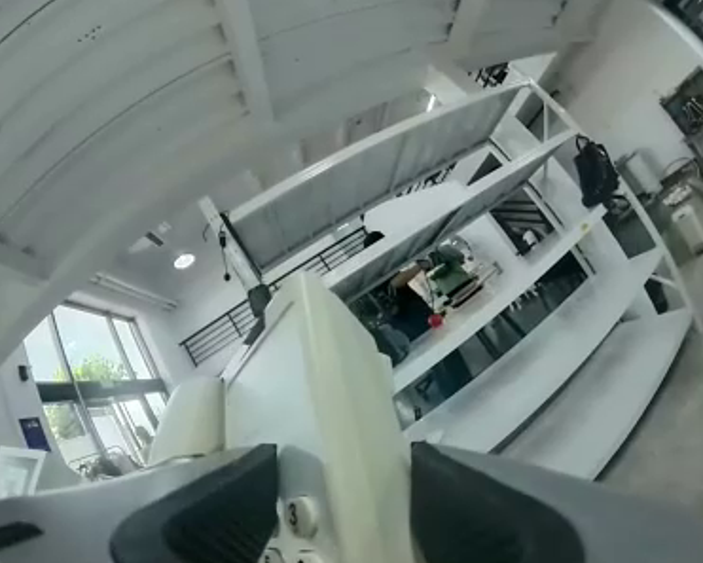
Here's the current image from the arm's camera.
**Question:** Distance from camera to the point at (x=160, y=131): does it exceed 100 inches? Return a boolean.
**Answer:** False

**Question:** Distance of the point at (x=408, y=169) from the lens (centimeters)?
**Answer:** 168.4

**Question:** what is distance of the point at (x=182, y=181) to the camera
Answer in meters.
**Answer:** 1.665

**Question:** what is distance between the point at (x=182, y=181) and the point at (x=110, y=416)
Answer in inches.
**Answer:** 185.5

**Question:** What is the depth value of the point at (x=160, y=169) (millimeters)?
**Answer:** 1691

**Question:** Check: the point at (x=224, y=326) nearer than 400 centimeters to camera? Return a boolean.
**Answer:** False

